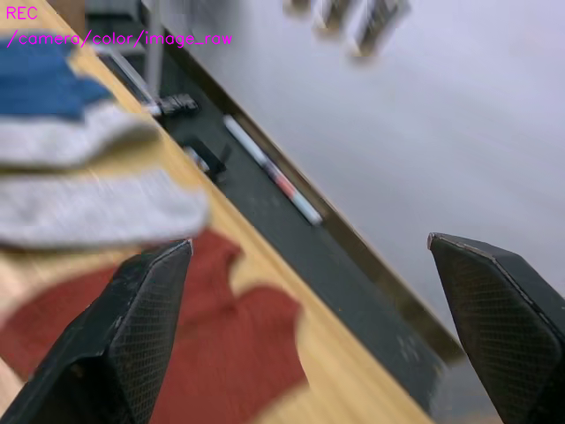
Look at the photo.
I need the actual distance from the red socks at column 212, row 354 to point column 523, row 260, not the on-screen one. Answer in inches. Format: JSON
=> {"result_in": 9.4}
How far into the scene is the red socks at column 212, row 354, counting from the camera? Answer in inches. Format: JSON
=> {"result_in": 10.3}
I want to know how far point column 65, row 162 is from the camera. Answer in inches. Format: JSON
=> {"result_in": 13.2}
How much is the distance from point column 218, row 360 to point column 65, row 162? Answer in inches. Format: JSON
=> {"result_in": 9.5}
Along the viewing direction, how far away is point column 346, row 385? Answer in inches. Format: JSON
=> {"result_in": 11.0}
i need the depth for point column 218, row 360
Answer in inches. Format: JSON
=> {"result_in": 10.3}
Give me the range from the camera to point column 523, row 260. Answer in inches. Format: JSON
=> {"result_in": 2.9}
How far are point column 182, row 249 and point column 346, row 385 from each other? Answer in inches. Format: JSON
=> {"result_in": 9.4}
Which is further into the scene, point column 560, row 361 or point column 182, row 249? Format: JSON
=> {"result": "point column 182, row 249"}
